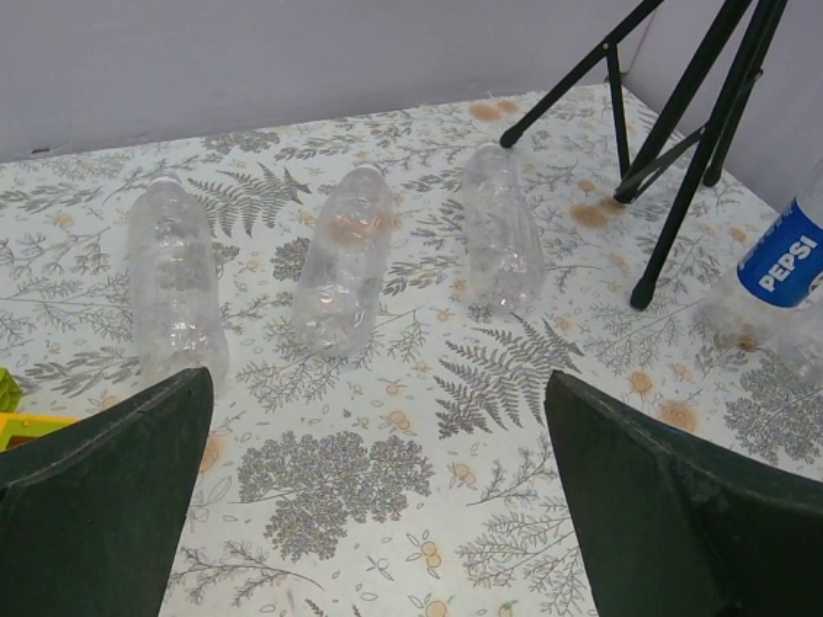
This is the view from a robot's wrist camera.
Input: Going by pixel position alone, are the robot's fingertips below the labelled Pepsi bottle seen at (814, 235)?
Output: yes
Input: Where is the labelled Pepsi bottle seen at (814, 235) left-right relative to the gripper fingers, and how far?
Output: right by 12.4 inches
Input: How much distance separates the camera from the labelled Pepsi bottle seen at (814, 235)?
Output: ~16.2 inches
